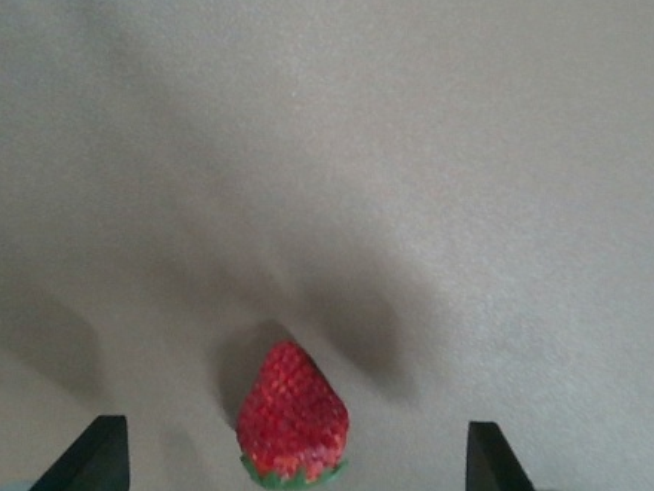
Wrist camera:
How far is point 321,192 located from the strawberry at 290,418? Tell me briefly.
Just about 6.2 cm.

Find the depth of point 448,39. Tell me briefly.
Its depth is about 15.6 cm.

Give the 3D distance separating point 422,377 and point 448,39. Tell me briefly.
It's about 9.7 cm.

